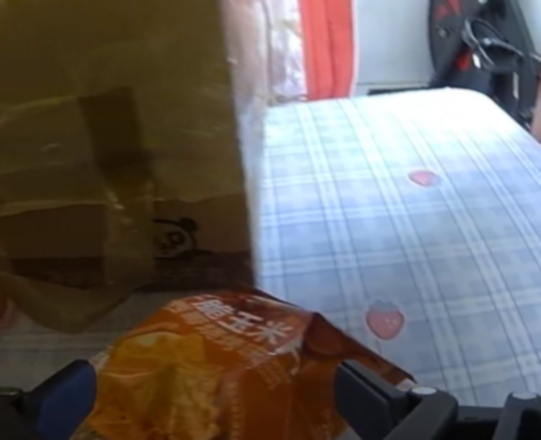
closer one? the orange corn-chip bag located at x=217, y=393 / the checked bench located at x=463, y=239 The orange corn-chip bag
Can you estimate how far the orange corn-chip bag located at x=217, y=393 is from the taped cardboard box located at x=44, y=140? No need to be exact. ~157 mm
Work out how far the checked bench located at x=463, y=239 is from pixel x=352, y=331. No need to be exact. ~121 mm
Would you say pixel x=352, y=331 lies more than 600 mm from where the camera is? No
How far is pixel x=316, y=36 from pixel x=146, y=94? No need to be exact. ~546 mm
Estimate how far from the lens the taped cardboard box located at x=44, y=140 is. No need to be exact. ~219 mm
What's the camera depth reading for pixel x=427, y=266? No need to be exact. ~303 mm
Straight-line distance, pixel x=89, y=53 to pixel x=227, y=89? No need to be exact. ~67 mm
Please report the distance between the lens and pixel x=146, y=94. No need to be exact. ~207 mm
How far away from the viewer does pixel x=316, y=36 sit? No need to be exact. ~685 mm
